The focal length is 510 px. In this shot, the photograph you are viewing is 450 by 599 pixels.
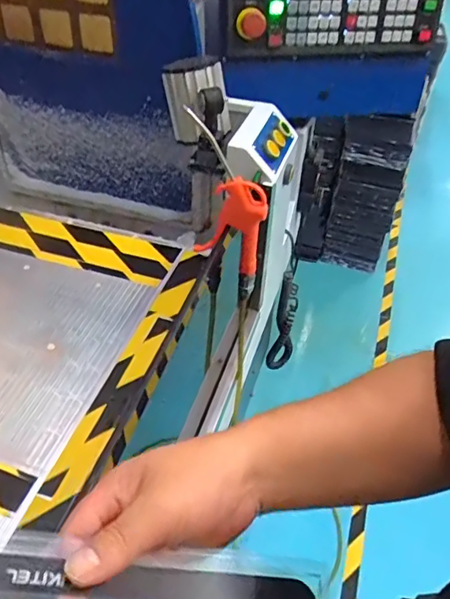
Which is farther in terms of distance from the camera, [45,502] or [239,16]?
[239,16]

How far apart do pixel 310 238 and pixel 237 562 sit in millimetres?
1805

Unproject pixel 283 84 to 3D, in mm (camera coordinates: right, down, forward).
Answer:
(112, -413, 973)

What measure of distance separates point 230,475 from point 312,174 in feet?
2.806

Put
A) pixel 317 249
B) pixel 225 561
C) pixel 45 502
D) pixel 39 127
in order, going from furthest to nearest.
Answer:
pixel 317 249 → pixel 39 127 → pixel 45 502 → pixel 225 561

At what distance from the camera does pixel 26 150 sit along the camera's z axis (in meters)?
1.096

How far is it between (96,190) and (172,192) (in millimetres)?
184

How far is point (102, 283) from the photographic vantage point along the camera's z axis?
29.12 inches

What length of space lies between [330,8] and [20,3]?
550mm

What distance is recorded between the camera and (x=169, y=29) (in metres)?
0.817

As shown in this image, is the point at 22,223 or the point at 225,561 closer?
the point at 225,561

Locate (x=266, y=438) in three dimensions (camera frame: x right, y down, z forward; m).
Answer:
(0.027, 0.090, 0.334)

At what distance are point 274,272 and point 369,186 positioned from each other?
868 millimetres

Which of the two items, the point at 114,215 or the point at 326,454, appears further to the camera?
the point at 114,215

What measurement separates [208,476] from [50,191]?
979 millimetres

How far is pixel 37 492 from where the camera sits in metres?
0.513

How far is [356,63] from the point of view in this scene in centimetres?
96.6

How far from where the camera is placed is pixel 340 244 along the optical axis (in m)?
2.056

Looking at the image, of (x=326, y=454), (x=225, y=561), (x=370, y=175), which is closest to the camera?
(x=225, y=561)

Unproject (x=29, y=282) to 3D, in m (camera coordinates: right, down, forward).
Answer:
(-0.284, -0.025, 0.738)

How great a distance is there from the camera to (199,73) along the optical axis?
0.771 meters

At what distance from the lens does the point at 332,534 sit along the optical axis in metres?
0.343

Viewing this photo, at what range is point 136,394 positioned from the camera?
24.21 inches
